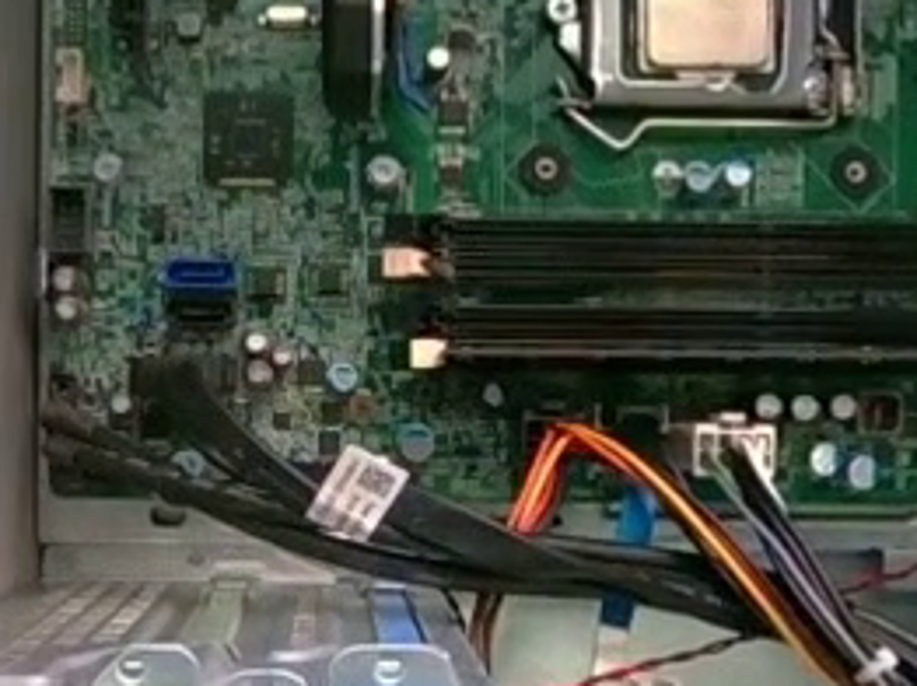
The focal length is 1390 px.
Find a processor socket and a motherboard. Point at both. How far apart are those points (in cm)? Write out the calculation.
Processor socket: pixel (691, 19), depth ≈ 32.6 cm
Motherboard: pixel (558, 36), depth ≈ 33.0 cm
Offset across the image ≈ 3.1 cm
Depth offset = 33.0 − 32.6 = 0.4 cm
Distance = √(offset across the image² + depth offset²) = √(3.1² + 0.4²) = 3.1 cm
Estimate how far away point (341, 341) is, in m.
0.332
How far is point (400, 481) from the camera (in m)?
0.259
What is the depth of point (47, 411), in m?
0.319
